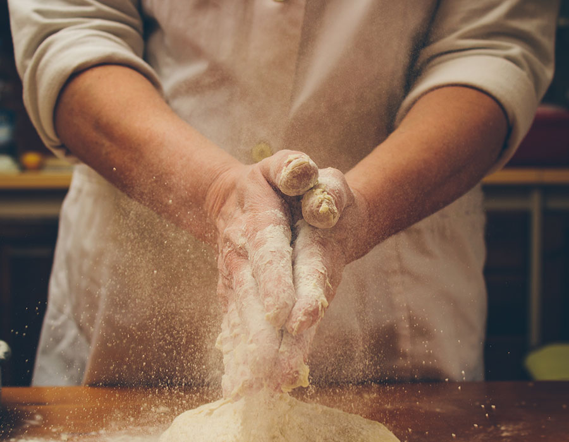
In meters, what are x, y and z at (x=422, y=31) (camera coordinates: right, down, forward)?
(0.16, -0.21, 0.66)

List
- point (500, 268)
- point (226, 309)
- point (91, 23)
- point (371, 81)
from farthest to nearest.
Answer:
point (500, 268)
point (91, 23)
point (371, 81)
point (226, 309)

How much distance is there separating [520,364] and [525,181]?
0.49 meters

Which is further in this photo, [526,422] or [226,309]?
[526,422]

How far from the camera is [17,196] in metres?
1.49

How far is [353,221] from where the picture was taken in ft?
1.64

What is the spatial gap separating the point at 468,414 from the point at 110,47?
571 mm

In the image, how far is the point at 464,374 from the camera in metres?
0.76

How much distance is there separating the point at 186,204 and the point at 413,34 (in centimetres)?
30

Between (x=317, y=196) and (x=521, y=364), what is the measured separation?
110 cm

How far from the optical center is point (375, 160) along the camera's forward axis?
59cm

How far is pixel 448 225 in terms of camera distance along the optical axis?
30.5 inches

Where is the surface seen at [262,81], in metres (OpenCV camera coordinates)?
(-0.02, -0.14, 0.60)

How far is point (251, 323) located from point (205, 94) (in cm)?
35

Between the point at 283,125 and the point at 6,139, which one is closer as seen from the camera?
the point at 283,125

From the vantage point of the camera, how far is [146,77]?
2.31 feet

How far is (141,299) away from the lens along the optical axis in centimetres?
62

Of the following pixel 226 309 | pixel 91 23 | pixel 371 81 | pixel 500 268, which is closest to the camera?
pixel 226 309

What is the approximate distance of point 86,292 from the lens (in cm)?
83

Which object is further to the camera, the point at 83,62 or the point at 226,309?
the point at 83,62

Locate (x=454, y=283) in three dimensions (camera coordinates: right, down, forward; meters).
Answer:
(0.22, 0.08, 0.75)

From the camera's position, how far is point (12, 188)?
147cm

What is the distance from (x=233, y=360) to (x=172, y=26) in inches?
17.7
